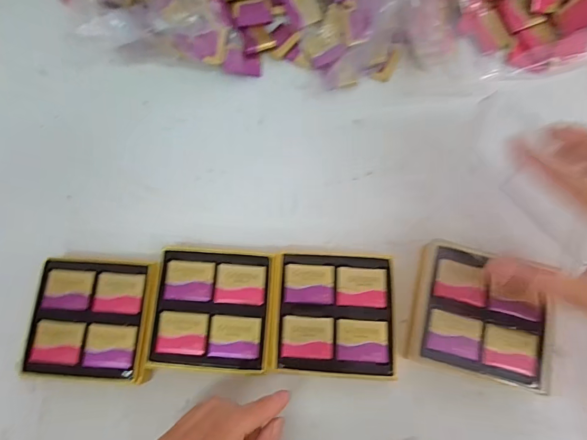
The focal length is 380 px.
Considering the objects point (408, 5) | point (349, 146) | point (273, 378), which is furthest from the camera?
point (349, 146)

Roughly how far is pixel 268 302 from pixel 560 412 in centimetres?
25.1

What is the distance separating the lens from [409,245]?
34.5 centimetres

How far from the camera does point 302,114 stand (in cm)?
39.5

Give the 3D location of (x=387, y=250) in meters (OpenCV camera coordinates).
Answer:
(0.082, 0.027, 0.344)

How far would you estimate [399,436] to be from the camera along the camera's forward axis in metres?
0.308

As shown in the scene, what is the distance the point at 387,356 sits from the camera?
0.990 feet

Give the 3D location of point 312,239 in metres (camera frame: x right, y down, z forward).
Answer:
(0.017, 0.018, 0.355)

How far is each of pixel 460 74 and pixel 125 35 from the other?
1.079 feet

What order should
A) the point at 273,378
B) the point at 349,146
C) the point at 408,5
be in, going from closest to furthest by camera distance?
the point at 273,378 → the point at 408,5 → the point at 349,146

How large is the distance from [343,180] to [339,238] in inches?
2.38

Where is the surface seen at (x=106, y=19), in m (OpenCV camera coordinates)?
(-0.169, -0.181, 0.341)

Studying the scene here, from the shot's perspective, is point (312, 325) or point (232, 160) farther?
point (232, 160)

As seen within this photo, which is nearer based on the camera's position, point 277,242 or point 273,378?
point 273,378

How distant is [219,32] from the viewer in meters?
0.382

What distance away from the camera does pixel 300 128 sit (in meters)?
0.394

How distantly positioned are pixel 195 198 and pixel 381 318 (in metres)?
0.202

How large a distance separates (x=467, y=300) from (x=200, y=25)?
34.9 centimetres

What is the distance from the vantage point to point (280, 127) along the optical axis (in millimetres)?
392

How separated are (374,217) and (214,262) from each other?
15.2 centimetres

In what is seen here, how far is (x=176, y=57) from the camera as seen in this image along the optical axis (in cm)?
39.0

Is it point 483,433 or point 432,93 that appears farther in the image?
point 432,93

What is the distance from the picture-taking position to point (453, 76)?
39.2cm
